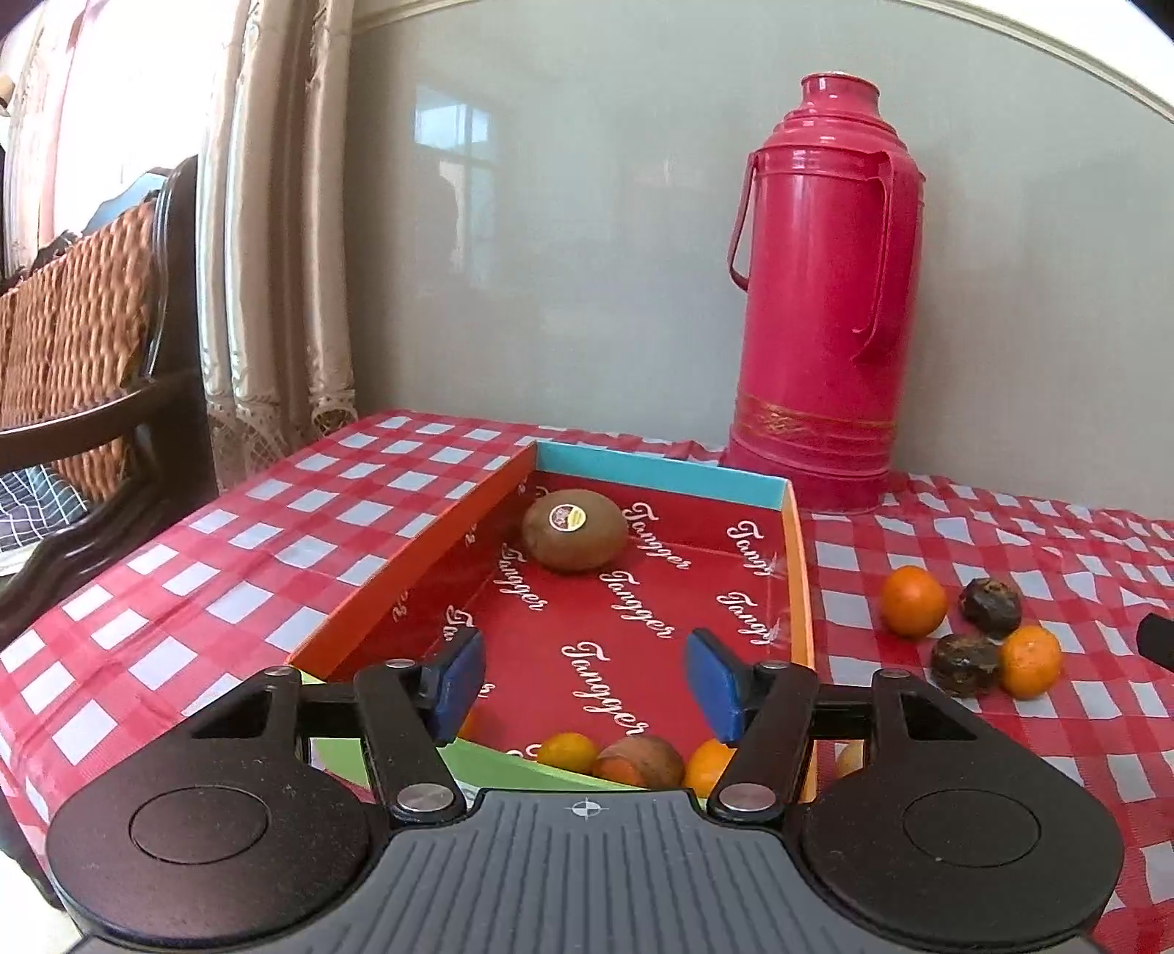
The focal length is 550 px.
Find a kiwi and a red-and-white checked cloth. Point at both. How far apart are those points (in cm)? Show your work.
Kiwi: pixel (572, 531), depth ≈ 30.1 cm
Red-and-white checked cloth: pixel (218, 597), depth ≈ 27.6 cm
Difference across the image ≈ 22.0 cm
Depth difference = 30.1 - 27.6 = 2.5 cm
Distance = √(difference across the image² + depth difference²) = √(22.0² + 2.5²) = 22.1 cm
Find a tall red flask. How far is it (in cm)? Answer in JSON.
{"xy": [833, 183], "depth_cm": 31.7}
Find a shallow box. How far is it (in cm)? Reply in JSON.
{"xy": [580, 654], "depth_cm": 26.0}
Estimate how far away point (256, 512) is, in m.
0.38
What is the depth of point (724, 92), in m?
0.43
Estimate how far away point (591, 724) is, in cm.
21.9
